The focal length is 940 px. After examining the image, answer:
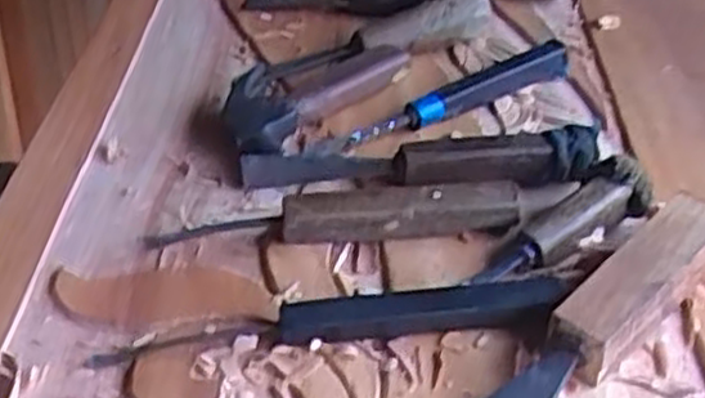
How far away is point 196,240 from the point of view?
55.6 centimetres

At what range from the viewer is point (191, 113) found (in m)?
0.668

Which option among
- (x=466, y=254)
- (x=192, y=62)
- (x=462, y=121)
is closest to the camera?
(x=466, y=254)

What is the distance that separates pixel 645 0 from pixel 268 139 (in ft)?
1.134

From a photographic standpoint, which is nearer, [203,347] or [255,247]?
[203,347]

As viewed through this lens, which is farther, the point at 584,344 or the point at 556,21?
the point at 556,21

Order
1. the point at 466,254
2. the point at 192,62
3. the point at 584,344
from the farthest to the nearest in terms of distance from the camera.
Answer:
the point at 192,62
the point at 466,254
the point at 584,344

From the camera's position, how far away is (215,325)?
1.626 feet

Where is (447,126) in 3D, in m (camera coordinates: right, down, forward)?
(0.065, -0.050, 0.656)

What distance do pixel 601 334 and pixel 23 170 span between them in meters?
0.373

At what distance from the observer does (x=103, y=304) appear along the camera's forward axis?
0.515 metres

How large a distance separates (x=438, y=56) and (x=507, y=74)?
8.0cm

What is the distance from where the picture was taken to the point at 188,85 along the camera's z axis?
0.717 meters

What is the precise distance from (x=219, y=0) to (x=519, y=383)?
48.9 cm

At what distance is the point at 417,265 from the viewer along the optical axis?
21.60 inches

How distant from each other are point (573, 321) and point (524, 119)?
0.764 feet

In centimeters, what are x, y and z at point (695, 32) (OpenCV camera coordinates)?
(27.9, -13.5, 78.2)

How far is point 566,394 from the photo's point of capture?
47.7cm

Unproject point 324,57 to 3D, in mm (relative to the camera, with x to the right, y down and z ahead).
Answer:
(-21, -107, 715)

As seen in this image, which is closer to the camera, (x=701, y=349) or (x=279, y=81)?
(x=701, y=349)

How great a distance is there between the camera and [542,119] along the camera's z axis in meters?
0.671

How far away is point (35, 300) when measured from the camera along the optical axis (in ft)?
1.695

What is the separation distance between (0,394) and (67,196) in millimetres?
155
